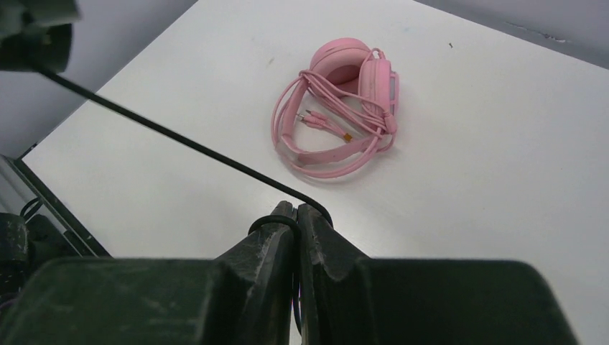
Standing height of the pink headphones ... 10.2 cm
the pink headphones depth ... 51.0 cm
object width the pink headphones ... 20.4 cm
